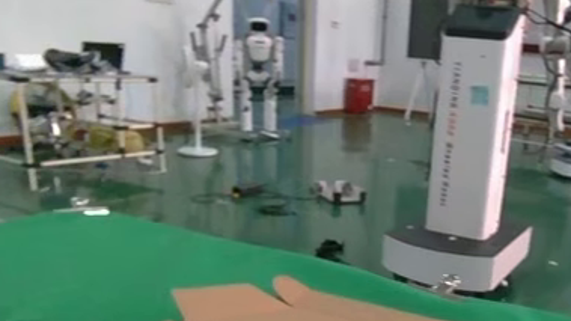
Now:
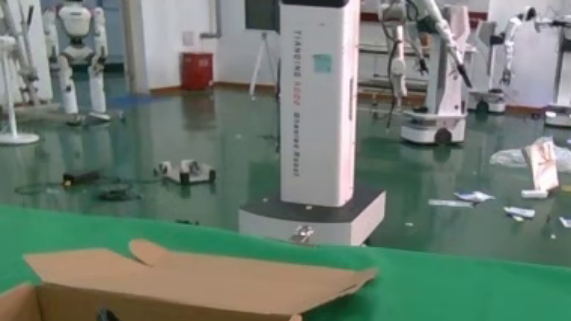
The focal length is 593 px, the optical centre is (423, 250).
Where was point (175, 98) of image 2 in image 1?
[337, 120]
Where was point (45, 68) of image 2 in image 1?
[230, 90]
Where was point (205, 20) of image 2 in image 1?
[371, 48]
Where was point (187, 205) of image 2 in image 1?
[337, 225]
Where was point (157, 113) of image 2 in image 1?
[319, 134]
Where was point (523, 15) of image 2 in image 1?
out of view
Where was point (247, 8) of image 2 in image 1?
[411, 38]
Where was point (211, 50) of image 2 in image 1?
[373, 76]
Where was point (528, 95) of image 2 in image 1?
out of view
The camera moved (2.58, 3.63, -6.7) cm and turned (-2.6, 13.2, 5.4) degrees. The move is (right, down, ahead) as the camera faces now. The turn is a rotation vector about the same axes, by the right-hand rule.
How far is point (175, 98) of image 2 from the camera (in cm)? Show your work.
Match in image 1: (337, 120)
Lens distortion: small
Without the rotation = (337, 120) rotated by (2.6, -13.2, -5.4) degrees = (174, 98)
Disparity in x = 174 - 175 = -1 px, too small to triangulate
Depth by eye ≈ 693.0 cm
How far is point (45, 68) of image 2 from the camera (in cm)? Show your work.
Match in image 1: (230, 90)
Lens distortion: small
Without the rotation = (230, 90) rotated by (2.6, -13.2, -5.4) degrees = (41, 69)
Disparity in x = 41 - 45 = -4 px, too small to triangulate
Depth by eye ≈ 558.9 cm
